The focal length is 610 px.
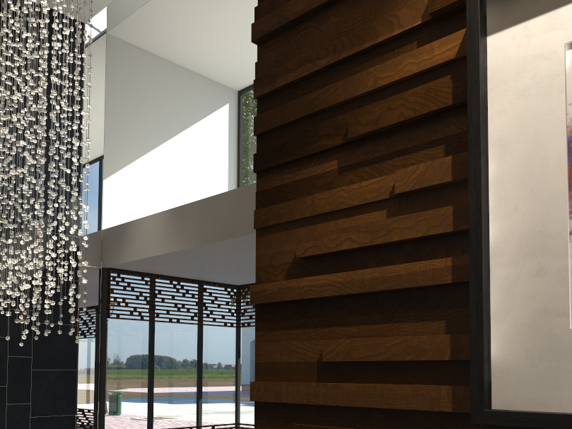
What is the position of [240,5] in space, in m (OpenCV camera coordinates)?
(-0.56, -2.49, 8.12)

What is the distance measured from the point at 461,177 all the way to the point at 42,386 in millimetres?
7085

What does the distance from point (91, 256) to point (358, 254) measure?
7.14 metres

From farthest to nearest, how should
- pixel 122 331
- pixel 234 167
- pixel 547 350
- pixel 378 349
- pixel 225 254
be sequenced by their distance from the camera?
pixel 234 167, pixel 122 331, pixel 225 254, pixel 378 349, pixel 547 350

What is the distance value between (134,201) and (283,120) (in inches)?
288

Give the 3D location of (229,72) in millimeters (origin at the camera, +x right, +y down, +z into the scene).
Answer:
(-841, -2070, 9755)

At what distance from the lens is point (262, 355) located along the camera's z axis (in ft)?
4.69

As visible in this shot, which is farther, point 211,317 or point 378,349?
point 211,317

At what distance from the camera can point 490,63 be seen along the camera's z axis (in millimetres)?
1122

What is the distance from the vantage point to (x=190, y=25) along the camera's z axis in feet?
28.1

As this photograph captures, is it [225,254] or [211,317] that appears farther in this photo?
[211,317]

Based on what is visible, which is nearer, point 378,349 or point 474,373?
point 474,373

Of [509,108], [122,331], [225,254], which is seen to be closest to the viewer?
[509,108]

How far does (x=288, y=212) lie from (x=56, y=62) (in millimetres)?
6027

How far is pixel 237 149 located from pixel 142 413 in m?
4.42

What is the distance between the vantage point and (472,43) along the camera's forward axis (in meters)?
1.12

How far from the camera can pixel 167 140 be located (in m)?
9.15

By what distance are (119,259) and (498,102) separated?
278 inches

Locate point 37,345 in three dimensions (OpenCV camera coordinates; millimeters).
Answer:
(-2960, 1543, 7155)

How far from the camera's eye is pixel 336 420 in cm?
124

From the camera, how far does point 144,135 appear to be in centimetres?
887

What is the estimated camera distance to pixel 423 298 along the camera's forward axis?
3.78ft

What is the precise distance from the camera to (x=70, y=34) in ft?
27.4
